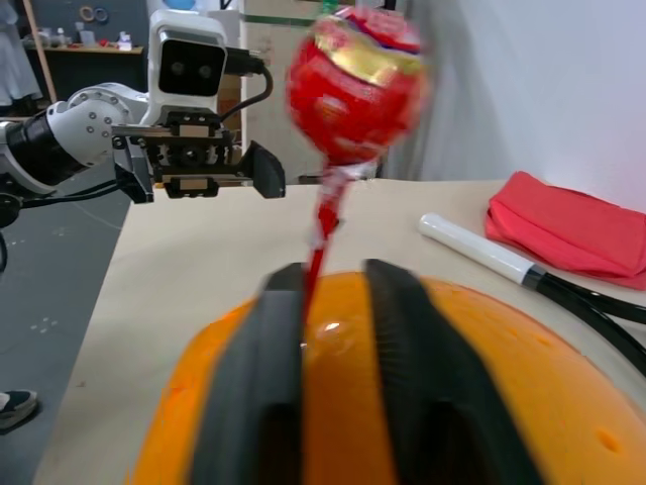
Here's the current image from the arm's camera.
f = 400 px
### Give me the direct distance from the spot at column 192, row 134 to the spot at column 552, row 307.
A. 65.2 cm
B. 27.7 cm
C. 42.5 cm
C.

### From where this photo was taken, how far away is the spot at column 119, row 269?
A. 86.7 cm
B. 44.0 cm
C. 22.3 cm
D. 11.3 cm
B.

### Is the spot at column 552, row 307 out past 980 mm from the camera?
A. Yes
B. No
B.

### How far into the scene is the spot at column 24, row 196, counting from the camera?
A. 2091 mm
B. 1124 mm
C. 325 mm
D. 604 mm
C.

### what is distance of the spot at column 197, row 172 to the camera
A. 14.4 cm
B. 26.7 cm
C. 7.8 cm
B.

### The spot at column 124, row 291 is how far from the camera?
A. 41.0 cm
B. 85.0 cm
A.

